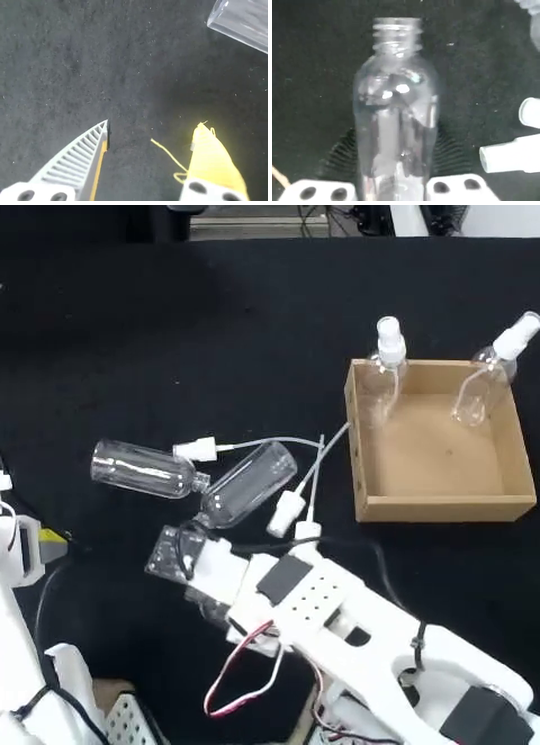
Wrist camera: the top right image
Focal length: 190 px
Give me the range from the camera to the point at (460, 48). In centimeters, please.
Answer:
~10.9 cm
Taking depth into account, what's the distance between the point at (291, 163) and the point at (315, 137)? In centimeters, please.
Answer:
~3.0 cm
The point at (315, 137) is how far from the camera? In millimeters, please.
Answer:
~130 mm
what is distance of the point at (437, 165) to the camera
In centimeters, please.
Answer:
~9.2 cm
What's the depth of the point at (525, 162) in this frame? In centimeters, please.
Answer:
~12.0 cm
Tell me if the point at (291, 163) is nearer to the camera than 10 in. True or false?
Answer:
true
